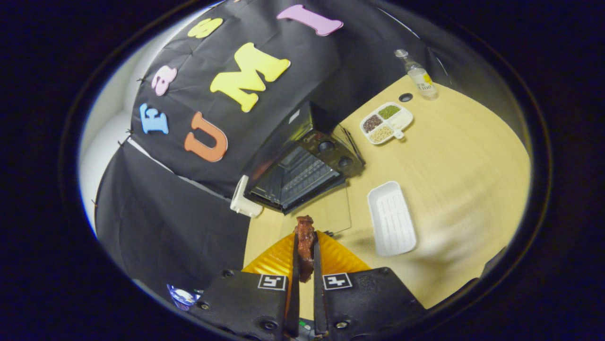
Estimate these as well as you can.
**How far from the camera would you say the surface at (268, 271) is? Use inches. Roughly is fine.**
3

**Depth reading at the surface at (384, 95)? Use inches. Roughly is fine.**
19

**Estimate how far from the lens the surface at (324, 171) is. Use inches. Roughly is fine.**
18

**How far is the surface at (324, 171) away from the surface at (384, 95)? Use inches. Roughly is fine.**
17

